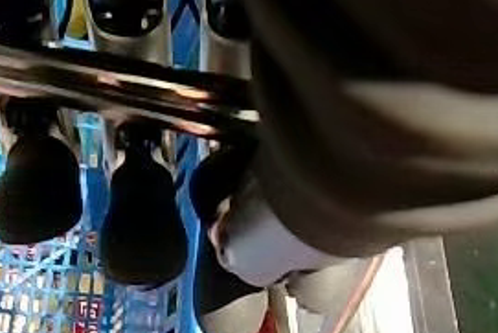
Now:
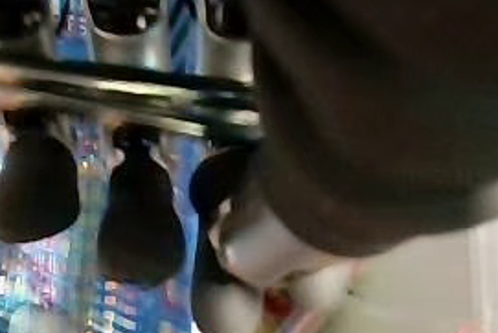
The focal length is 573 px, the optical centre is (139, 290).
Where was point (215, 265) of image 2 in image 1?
on the gripper
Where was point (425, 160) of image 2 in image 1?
on the gripper
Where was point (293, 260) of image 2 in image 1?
on the gripper
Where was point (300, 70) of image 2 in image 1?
on the gripper
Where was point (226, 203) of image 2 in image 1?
on the gripper
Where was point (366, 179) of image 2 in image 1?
on the gripper
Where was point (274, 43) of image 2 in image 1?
on the gripper
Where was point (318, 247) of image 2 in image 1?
on the gripper
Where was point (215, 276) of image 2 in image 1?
on the gripper
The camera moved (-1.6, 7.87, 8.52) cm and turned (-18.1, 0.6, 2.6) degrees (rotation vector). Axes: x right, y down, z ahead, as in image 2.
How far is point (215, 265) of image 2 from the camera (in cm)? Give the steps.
In image 1: it moves with the camera, so can't triangulate
Depth ≈ 12.4 cm
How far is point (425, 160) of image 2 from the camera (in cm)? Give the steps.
In image 1: it moves with the camera, so can't triangulate
Depth ≈ 6.4 cm
